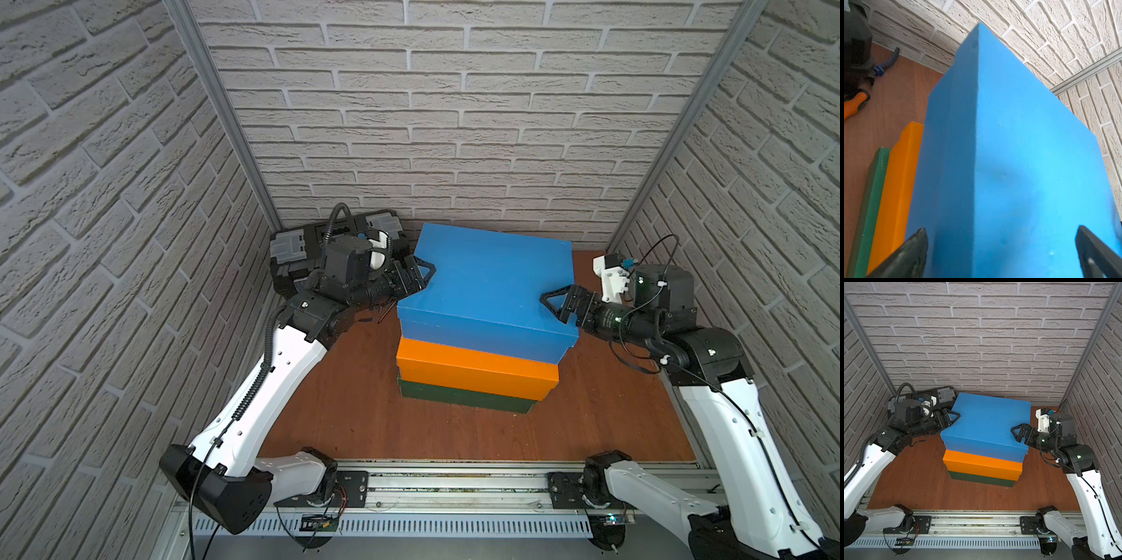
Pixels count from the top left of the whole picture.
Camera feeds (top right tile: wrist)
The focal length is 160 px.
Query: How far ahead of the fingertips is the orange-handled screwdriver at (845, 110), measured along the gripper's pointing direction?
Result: 24.2 cm
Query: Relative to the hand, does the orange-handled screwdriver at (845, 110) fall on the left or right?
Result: left
